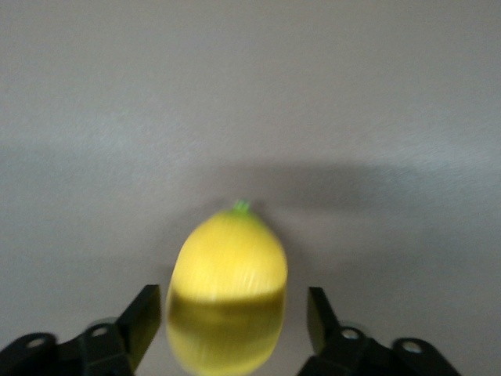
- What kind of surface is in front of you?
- A plain, smooth grey surface.
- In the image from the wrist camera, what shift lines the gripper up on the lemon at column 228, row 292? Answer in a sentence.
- Depth aside, aligning with the lemon at column 228, row 292 needs a move of 0.2 centimeters to the left and 1.5 centimeters up.
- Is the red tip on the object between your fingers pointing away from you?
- The tip is green, not red.
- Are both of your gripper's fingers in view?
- Yes, both fingers can be seen.
